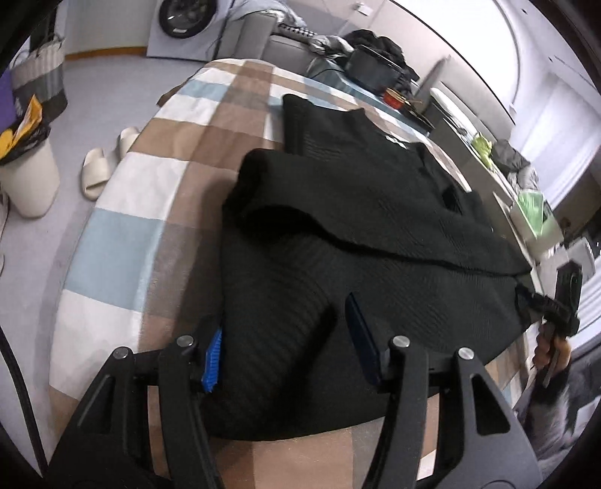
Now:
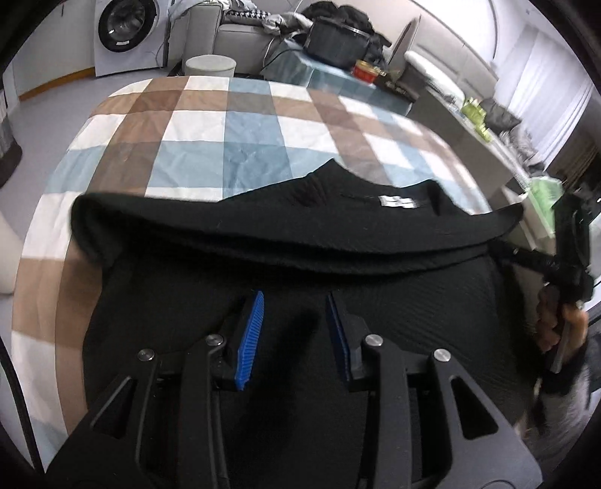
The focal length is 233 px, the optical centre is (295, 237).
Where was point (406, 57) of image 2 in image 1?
[431, 93]
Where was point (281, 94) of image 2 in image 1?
[338, 95]
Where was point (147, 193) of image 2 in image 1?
[268, 114]
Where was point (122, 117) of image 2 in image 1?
[233, 75]
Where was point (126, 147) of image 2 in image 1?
[245, 91]
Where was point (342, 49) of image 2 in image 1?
[377, 77]
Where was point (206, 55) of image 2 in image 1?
[255, 60]
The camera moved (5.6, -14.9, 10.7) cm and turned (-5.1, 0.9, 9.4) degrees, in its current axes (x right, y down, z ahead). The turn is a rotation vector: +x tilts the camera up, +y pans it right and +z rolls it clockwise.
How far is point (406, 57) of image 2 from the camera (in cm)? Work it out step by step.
Same point in image 1: (431, 93)
Lens distortion: too large to triangulate
Estimated depth ≈ 182.6 cm
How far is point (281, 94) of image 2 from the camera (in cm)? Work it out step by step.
Same point in image 1: (338, 95)
Lens distortion: too large to triangulate
Estimated depth ≈ 33.2 cm
